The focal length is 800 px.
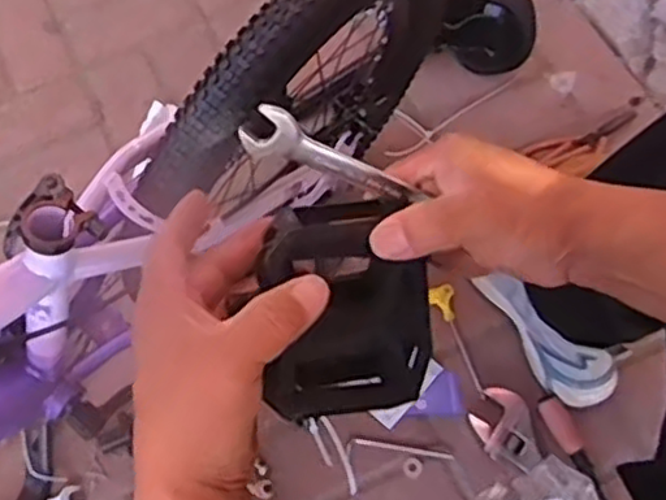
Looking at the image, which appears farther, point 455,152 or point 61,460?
point 61,460

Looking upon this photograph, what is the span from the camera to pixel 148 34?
1169mm

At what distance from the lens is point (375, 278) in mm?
437

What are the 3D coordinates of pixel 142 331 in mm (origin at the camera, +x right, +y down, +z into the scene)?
(-90, 39, 374)

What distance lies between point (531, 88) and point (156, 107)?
0.519m

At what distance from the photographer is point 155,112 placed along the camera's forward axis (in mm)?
1092

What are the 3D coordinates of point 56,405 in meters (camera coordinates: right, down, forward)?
(-0.249, 0.141, 0.705)

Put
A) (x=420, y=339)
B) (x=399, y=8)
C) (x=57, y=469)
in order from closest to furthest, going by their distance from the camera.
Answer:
(x=420, y=339), (x=399, y=8), (x=57, y=469)

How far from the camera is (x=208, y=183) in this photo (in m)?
0.636

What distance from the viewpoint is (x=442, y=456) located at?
37.45 inches

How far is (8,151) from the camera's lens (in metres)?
1.101

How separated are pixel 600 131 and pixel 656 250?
0.750 meters

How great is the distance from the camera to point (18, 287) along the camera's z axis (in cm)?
53.4

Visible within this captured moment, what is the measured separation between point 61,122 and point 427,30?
21.68 inches

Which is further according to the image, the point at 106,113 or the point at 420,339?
the point at 106,113

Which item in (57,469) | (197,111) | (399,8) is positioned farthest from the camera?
(57,469)

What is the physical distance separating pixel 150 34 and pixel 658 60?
72.4 centimetres

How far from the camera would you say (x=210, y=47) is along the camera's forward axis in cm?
117.7

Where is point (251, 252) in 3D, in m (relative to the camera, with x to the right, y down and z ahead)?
(-0.047, 0.001, 0.456)

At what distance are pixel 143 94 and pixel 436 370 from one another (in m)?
0.562

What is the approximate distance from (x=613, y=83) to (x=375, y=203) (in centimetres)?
80.8

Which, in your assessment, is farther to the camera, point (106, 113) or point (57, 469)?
point (106, 113)

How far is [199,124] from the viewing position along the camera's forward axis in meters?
0.623
